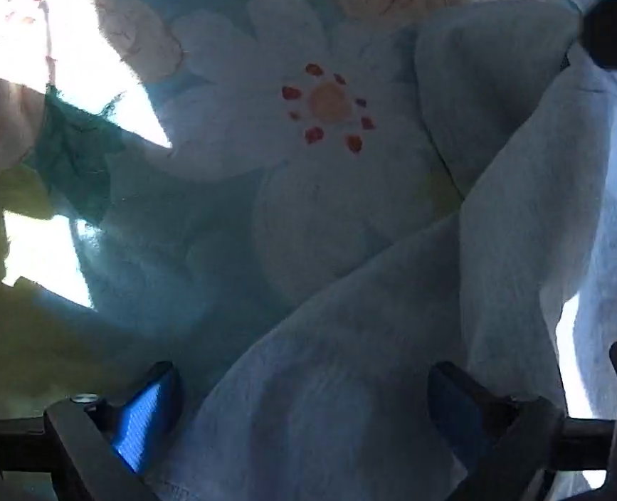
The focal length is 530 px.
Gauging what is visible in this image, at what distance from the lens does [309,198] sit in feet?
0.662

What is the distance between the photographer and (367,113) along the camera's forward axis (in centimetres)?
23.5

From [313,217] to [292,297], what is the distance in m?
0.034

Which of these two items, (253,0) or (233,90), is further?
(253,0)

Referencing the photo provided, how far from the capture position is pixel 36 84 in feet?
0.582

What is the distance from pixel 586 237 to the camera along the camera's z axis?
132mm

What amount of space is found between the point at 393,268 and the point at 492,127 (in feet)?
0.267

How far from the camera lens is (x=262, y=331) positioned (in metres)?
0.171

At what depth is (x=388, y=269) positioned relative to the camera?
175 millimetres

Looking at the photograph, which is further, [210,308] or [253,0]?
[253,0]

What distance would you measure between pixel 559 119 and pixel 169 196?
0.429ft

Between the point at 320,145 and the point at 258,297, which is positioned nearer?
the point at 258,297

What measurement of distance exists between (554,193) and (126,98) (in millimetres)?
155

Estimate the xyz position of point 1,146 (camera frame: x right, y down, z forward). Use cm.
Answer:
(-10.8, -3.7, 16.2)

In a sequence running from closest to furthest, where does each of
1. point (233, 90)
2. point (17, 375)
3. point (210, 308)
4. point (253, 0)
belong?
point (17, 375)
point (210, 308)
point (233, 90)
point (253, 0)

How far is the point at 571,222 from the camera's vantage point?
135 millimetres

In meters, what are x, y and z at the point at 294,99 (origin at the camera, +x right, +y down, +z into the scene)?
(-0.006, -0.065, 0.222)

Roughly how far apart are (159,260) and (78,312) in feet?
0.106

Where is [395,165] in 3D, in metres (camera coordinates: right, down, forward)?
(0.038, -0.037, 0.227)

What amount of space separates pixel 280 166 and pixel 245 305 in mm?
60

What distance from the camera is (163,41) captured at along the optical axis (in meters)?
0.208

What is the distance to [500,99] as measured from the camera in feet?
0.645

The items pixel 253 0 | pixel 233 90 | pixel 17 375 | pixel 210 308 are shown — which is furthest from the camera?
pixel 253 0
